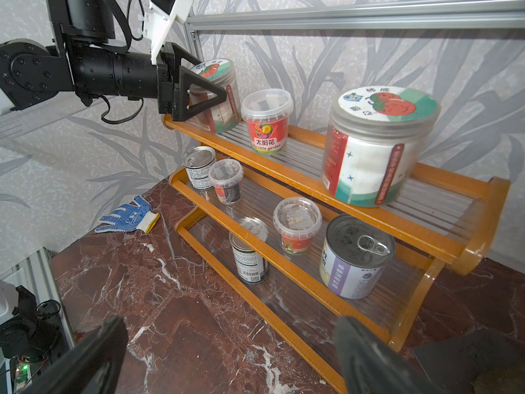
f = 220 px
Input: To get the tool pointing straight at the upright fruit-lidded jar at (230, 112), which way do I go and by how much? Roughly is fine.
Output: 3 millimeters to the left / 42 millimeters up
